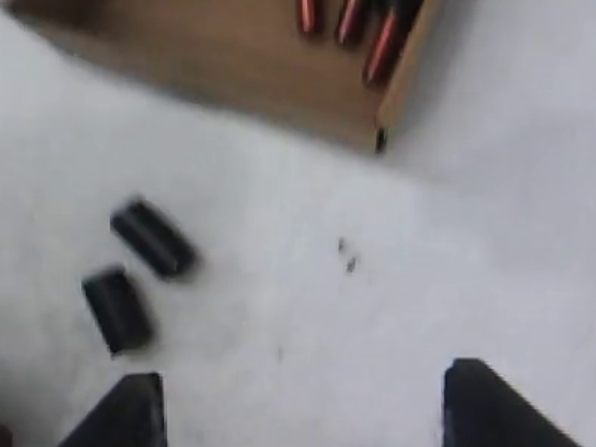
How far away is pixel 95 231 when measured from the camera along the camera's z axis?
0.303 m

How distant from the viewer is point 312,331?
0.290 meters

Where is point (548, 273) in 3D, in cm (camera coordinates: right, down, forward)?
(9.6, 1.9, 28.5)

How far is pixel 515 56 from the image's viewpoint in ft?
0.975

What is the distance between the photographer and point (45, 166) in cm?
30.8

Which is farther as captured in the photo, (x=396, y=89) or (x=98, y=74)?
(x=98, y=74)

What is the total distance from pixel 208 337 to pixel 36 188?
95 millimetres

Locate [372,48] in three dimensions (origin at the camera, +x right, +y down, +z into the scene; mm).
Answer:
(29, -68, 287)

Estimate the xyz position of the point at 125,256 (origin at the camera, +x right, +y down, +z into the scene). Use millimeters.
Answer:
(-70, 13, 301)

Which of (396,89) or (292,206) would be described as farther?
(292,206)

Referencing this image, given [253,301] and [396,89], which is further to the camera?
[253,301]

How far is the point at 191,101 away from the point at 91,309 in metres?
0.093

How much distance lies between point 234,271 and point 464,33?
13.4cm

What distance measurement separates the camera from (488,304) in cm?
28.6

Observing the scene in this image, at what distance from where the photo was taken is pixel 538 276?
0.285m

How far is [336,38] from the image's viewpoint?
11.72 inches

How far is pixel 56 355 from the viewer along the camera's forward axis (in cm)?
29.8

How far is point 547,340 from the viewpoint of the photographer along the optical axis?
282mm

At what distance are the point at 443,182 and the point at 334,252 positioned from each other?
2.01 inches

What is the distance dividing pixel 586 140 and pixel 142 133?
0.178 metres

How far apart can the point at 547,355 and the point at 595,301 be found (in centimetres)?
2.7
